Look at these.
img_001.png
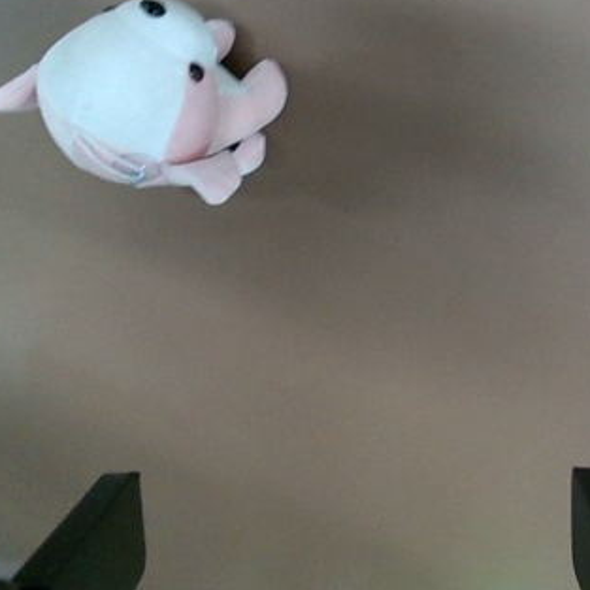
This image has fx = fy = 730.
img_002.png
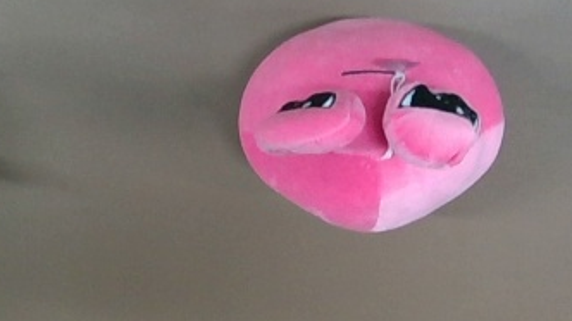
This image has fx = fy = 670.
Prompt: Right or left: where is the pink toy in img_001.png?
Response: left

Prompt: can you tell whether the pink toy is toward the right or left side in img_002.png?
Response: right

